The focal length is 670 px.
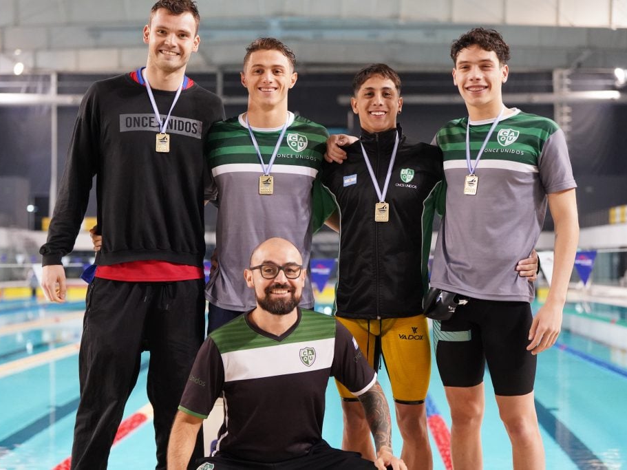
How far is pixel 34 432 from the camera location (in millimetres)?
4665

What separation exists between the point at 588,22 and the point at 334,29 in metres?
5.86

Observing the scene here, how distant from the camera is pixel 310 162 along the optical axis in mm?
2769

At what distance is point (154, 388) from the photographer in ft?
8.36

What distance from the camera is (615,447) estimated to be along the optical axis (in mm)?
4320

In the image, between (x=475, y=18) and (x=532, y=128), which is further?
(x=475, y=18)

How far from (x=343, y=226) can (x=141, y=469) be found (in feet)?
6.53

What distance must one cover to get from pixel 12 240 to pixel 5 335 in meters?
11.8

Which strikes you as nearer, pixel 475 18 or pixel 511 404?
pixel 511 404

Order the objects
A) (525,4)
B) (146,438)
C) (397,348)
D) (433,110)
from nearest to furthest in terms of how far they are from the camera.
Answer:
(397,348) < (146,438) < (525,4) < (433,110)

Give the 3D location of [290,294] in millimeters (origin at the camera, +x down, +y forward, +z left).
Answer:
(205, 2287, 80)

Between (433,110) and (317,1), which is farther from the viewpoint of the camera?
(433,110)

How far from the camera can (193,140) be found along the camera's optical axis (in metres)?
2.59

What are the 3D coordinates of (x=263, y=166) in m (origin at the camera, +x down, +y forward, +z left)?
(-0.27, 2.66, 0.20)

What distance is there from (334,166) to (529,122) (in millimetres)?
798

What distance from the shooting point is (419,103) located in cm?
2116

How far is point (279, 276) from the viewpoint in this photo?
2267 millimetres

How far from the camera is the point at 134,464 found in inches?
154

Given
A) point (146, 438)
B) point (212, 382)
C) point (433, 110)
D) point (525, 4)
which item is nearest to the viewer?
point (212, 382)

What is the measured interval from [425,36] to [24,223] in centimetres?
1533

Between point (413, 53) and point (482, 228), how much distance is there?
19035 mm

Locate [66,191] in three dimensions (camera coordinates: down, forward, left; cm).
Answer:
(-17, 257, 95)

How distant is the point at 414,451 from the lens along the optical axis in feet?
9.03
